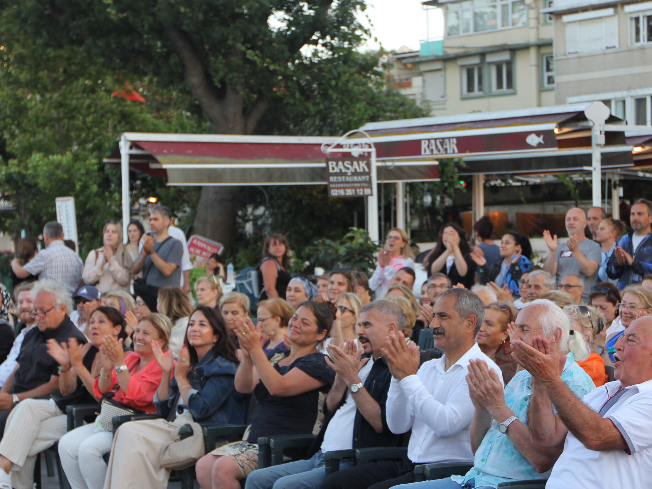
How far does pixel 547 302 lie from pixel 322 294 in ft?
14.5

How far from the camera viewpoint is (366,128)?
16.9 metres

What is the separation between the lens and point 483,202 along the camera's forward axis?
21.2m

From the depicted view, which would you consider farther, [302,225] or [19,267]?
[302,225]

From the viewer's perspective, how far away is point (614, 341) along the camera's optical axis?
5449 mm

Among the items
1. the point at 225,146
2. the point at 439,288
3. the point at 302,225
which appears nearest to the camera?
the point at 439,288

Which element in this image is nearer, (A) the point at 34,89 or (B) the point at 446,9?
(A) the point at 34,89

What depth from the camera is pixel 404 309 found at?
6647mm

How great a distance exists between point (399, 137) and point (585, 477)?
10.9 meters

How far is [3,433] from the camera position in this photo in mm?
7340

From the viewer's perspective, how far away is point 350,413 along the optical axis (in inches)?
219

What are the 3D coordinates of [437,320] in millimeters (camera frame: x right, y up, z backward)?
(535, -366, -5034)

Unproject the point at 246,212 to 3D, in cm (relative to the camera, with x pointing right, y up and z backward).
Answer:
(-159, 63, -2126)

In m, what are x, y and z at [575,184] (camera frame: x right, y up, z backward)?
(5.93, 1.42, -24.82)

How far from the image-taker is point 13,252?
2241 cm

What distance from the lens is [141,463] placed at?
242 inches

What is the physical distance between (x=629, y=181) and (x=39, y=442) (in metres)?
22.0

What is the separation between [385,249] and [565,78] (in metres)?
28.3

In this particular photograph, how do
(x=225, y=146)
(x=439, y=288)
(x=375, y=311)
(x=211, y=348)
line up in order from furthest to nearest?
1. (x=225, y=146)
2. (x=439, y=288)
3. (x=211, y=348)
4. (x=375, y=311)

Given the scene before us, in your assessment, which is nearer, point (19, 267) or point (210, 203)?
point (19, 267)

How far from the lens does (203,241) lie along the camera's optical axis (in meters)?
13.1

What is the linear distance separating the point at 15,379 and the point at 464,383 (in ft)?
13.2

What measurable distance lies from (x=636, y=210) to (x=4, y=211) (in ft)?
75.5
